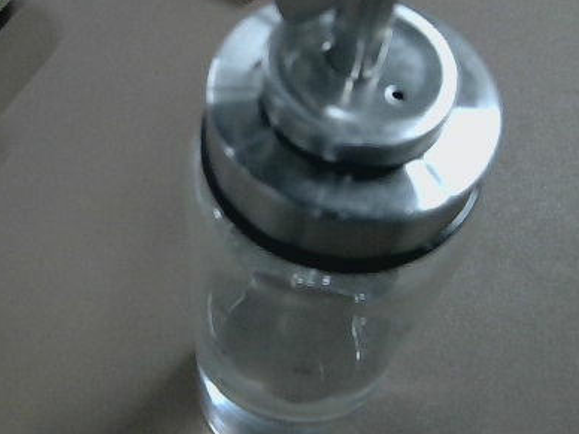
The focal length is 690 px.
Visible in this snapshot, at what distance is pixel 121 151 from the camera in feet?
0.975

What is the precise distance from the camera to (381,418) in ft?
0.833

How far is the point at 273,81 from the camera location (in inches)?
4.26

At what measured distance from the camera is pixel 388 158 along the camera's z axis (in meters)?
0.107

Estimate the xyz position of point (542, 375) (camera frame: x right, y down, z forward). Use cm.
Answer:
(9.5, 5.9, 26.6)

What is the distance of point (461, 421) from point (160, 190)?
0.148 m

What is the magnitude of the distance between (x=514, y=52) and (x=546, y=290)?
0.125 m

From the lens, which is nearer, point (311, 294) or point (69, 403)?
point (311, 294)

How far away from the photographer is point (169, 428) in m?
0.247

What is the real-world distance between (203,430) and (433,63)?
0.176 meters

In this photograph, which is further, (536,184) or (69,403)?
(536,184)

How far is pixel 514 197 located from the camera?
0.302 m

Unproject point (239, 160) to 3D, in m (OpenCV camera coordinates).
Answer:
(-0.008, -0.009, 0.109)

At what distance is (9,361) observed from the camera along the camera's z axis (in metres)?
0.253

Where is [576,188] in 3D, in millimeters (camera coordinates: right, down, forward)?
(126, -13, 306)

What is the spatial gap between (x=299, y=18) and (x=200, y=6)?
0.244 metres

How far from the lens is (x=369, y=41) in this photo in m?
0.104

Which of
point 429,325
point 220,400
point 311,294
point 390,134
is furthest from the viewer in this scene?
point 429,325

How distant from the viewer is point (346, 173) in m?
0.109

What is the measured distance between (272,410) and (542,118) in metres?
0.207

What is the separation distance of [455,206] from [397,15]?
33mm

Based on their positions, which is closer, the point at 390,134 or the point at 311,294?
the point at 390,134

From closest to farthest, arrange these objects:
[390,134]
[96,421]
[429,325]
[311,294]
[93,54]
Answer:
1. [390,134]
2. [311,294]
3. [96,421]
4. [429,325]
5. [93,54]
